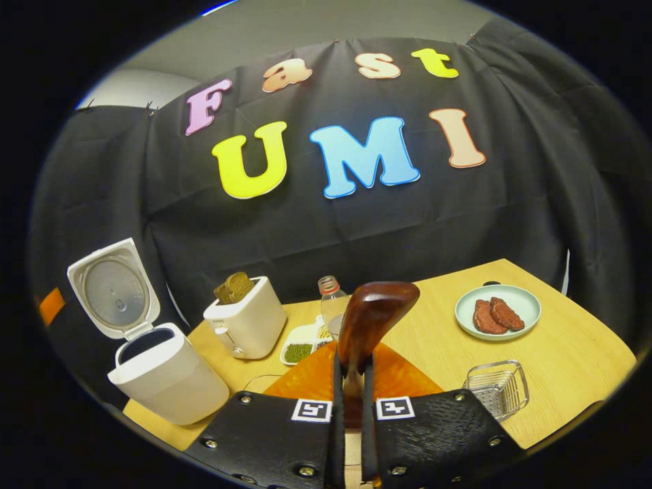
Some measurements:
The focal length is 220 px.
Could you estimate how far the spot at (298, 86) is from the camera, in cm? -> roughly 71.0 cm
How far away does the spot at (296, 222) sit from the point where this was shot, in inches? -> roughly 32.5 in
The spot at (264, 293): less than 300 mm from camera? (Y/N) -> N
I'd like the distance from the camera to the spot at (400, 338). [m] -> roughly 0.440 m
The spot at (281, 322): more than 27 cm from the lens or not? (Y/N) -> Y
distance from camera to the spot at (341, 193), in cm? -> roughly 78.0 cm
